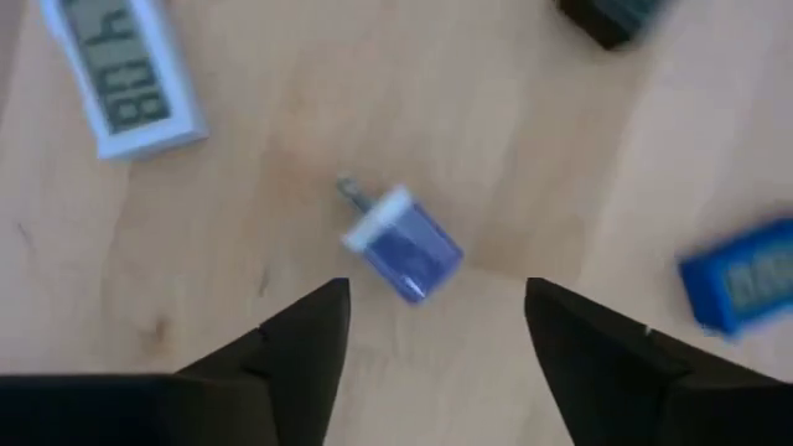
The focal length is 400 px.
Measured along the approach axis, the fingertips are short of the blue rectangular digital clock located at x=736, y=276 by 0.052 metres.
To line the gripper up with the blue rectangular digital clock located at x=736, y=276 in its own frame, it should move 0.130 metres right and 0.023 metres down.
